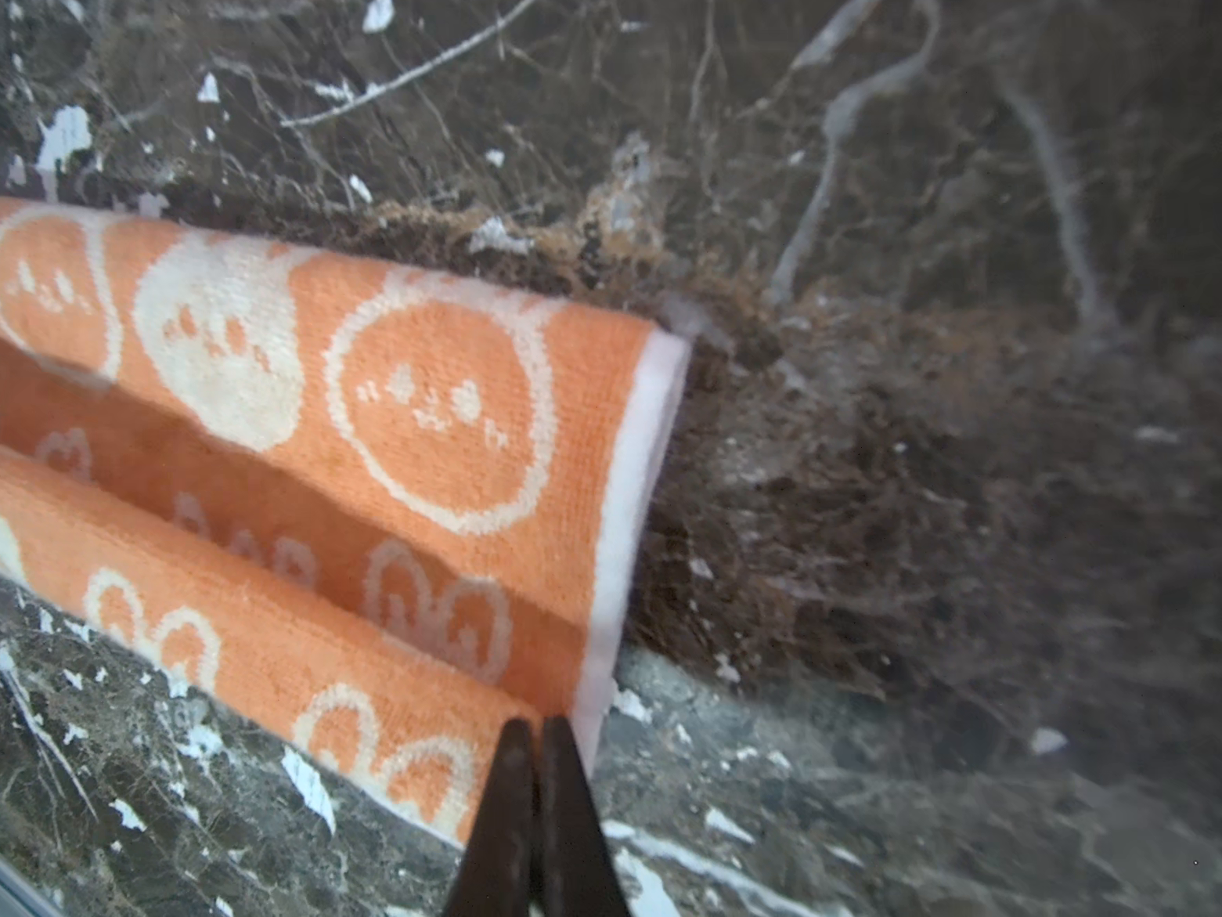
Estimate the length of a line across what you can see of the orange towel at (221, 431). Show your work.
Physical size ≈ 9.0 cm
Edge pixels: (166, 666), (266, 241)
Size in pixels = √((266 - 166)² + (666 - 241)²) = 437 px
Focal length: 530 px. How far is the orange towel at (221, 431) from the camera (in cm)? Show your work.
Distance = focal length · physical size / size in pixels = 530 · 9.0 / 437 = 10.9 cm
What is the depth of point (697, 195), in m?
0.095
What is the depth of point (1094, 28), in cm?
7.3
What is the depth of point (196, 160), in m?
0.137
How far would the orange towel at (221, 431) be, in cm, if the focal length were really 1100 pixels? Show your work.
Distance = focal length · physical size / size in pixels = 1100 · 9.0 / 437 = 22.7 cm
